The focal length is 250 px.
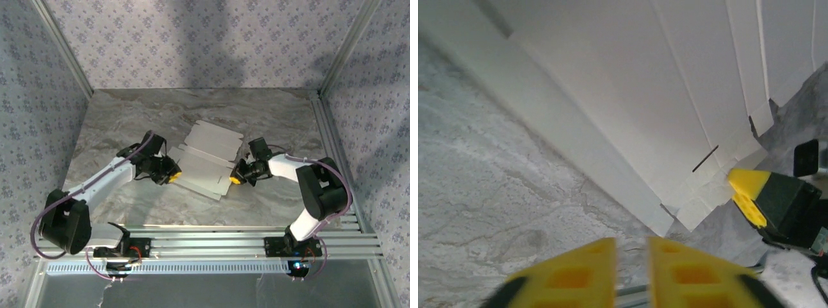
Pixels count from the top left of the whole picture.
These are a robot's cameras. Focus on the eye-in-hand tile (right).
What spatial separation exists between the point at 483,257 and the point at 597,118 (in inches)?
5.00

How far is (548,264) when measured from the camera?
0.07 meters

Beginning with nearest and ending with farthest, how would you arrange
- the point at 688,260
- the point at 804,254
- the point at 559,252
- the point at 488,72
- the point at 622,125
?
the point at 688,260
the point at 488,72
the point at 622,125
the point at 559,252
the point at 804,254

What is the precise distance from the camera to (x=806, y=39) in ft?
0.82

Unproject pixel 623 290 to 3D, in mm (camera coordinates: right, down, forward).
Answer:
(-3, 170, 312)

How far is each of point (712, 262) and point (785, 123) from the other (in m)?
0.31

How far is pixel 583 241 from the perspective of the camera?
0.737 ft

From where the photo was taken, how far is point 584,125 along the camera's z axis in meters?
0.17

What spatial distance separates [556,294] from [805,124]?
0.41 meters

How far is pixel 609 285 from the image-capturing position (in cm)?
6.8

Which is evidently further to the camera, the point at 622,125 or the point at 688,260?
the point at 622,125

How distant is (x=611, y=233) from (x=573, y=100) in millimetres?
140

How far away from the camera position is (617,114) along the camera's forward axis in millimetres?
176

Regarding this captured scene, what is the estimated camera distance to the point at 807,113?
0.34 metres

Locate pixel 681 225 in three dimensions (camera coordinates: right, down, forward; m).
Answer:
(0.067, 0.087, 0.307)

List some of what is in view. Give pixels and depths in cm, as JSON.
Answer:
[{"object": "table", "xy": [495, 193], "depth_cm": 15.7}, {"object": "box", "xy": [611, 96], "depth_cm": 16.6}]

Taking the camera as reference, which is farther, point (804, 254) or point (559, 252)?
point (804, 254)

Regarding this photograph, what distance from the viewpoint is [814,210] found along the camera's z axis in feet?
0.78
